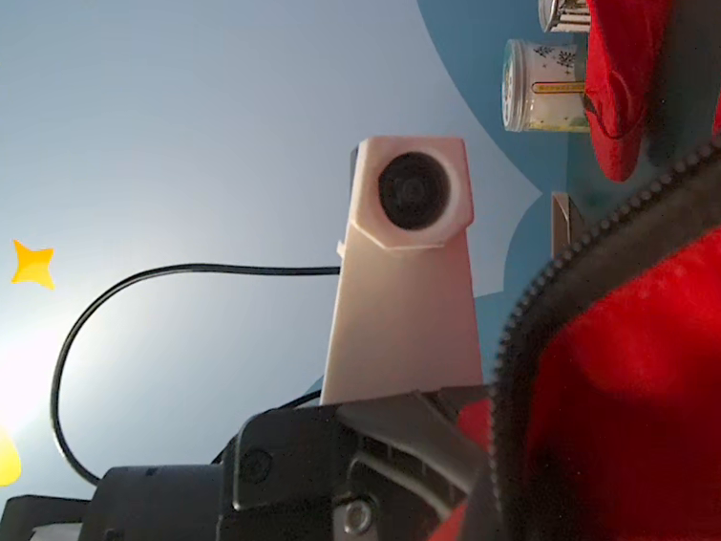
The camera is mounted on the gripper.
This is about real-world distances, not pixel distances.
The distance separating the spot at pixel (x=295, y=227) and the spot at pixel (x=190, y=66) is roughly 21.5 cm.
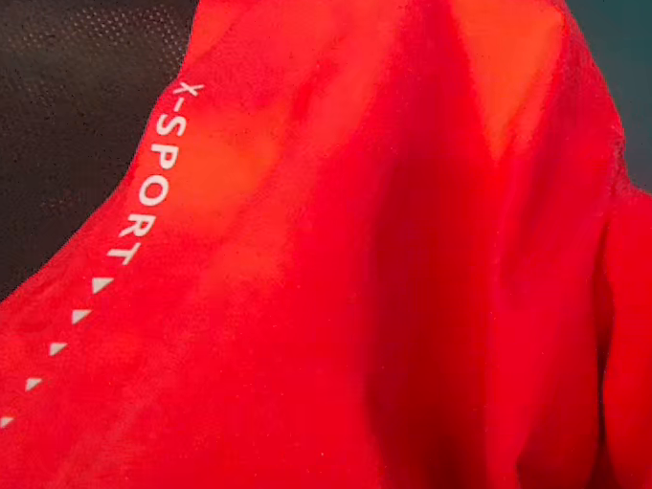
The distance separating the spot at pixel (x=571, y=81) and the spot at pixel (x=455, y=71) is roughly 3.3 cm.
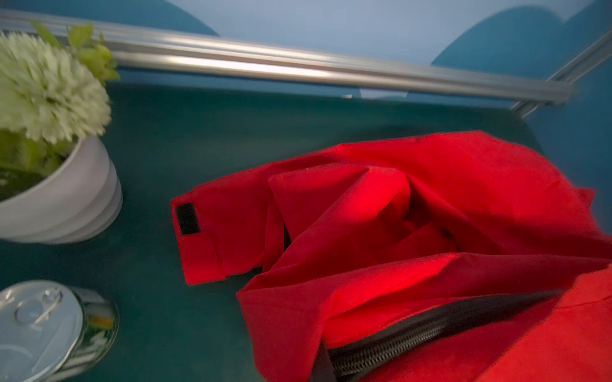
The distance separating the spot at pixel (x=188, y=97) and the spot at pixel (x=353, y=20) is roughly 28.3 cm.
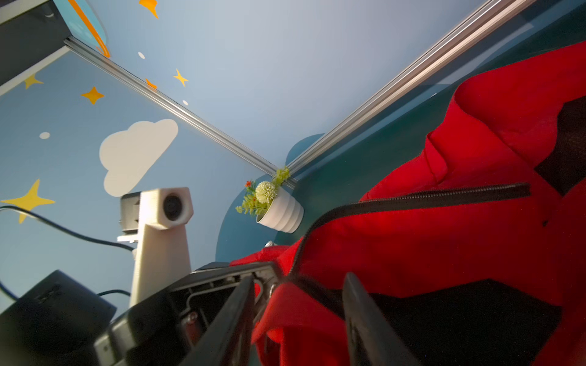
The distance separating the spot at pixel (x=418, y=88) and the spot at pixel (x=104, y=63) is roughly 99.8 cm.
